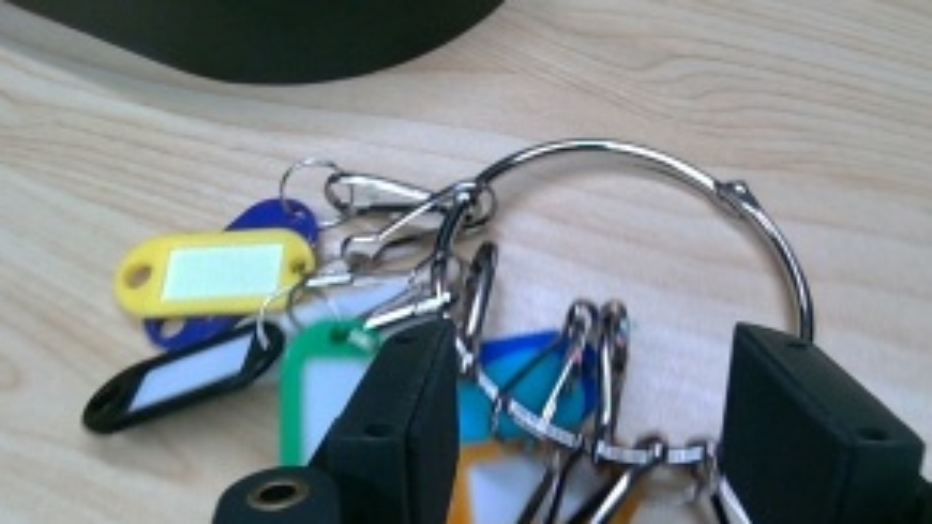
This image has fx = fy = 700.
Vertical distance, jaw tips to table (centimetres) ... 4
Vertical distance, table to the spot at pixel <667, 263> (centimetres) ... 0
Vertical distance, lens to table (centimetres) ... 15
